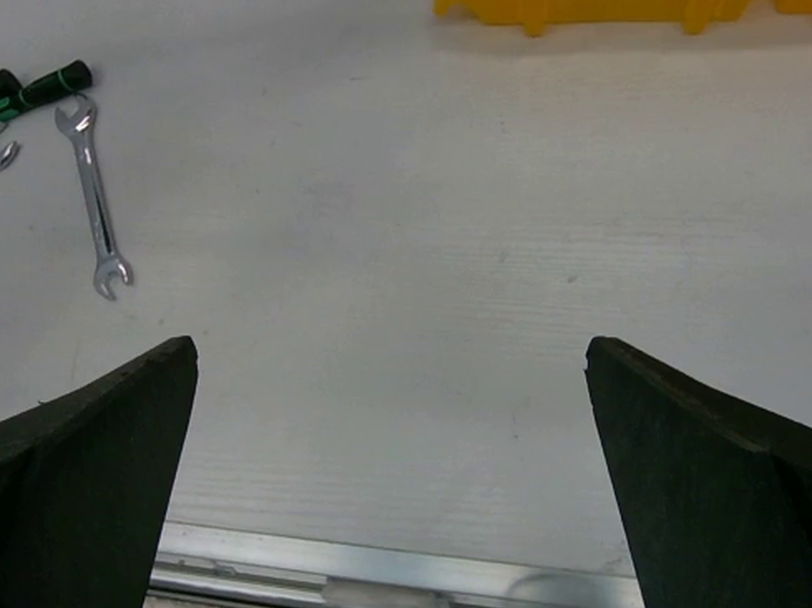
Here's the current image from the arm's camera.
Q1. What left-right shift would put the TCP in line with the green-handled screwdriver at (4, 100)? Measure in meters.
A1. left 0.268

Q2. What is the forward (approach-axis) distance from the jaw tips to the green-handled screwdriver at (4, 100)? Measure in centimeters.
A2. 29.9

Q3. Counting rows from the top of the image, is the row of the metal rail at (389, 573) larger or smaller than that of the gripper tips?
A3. larger

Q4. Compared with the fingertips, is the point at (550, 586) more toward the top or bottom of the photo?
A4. bottom

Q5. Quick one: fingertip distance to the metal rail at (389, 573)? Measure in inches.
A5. 9.4

